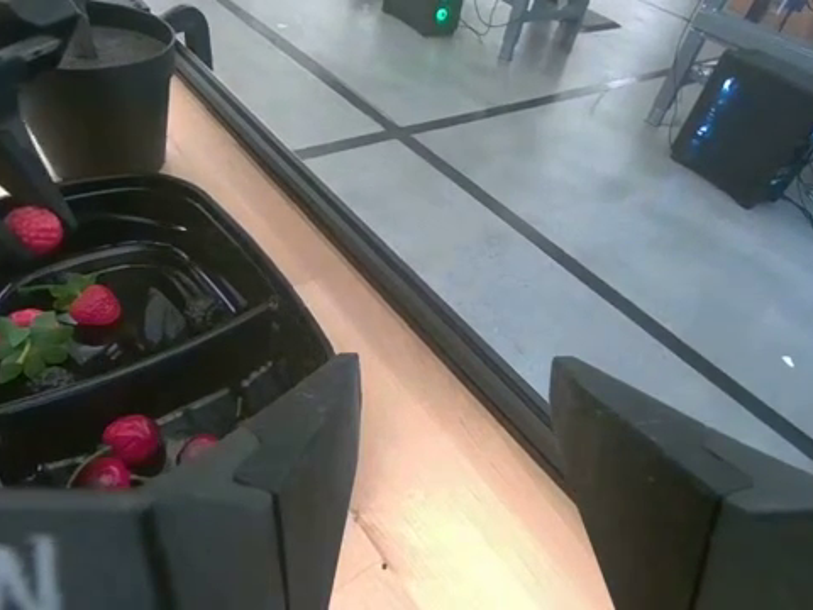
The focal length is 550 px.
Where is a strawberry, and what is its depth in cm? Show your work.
Location: (34, 222)
Endpoints: (22, 240), (51, 211)
Size in the image = √((51 − 22)² + (240 − 211)²) = 41 px
Actual size ≈ 1.8 cm
Depth = focal length × actual size ÷ size in the image = 550 × 1.8 ÷ 41 = 24.1 cm
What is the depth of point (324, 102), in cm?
250.6
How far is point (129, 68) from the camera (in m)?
0.351
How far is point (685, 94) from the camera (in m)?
2.900
